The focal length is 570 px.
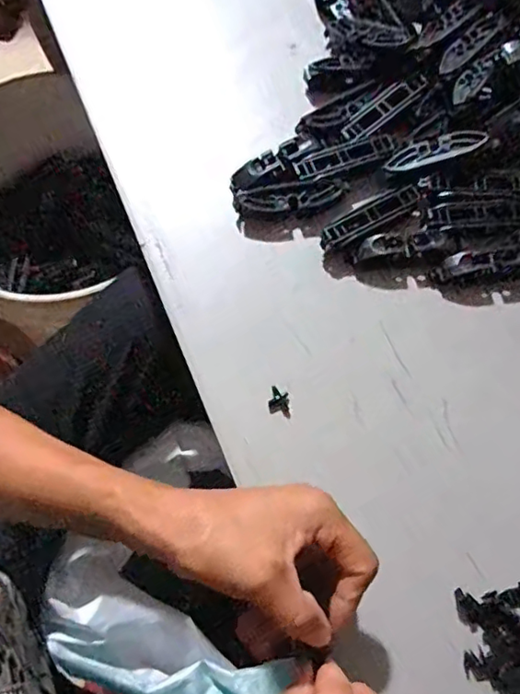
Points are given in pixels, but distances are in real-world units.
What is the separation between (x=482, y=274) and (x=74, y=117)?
0.59 metres

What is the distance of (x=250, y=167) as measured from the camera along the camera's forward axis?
42.9 cm

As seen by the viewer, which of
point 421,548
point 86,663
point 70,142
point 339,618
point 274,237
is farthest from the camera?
point 70,142

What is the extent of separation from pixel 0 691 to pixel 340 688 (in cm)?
15.3

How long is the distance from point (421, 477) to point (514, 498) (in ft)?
0.20

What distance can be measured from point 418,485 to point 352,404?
0.07 m

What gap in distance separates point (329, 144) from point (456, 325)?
15.9cm

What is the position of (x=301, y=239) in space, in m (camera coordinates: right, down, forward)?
(0.030, -0.074, 0.426)

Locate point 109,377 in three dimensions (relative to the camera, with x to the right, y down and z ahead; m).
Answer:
(-0.126, 0.029, 0.487)

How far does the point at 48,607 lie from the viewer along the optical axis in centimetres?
48.4

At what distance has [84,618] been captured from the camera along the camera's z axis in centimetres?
48.9

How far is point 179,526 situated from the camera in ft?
0.89

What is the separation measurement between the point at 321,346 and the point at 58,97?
544mm

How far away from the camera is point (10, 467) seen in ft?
0.99

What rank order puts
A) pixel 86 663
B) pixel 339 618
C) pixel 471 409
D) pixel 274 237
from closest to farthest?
pixel 339 618 → pixel 471 409 → pixel 274 237 → pixel 86 663

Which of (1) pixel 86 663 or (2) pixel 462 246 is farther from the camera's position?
(1) pixel 86 663

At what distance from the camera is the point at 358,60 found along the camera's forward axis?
0.47 m

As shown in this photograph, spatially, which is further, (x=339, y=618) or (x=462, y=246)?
(x=462, y=246)

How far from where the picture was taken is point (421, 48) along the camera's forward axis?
0.46 m

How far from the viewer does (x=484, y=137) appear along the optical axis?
426 millimetres

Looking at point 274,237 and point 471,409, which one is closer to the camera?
point 471,409

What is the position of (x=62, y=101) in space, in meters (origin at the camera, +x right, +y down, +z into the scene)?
(-0.241, -0.293, 0.768)

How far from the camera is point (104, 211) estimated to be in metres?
0.76
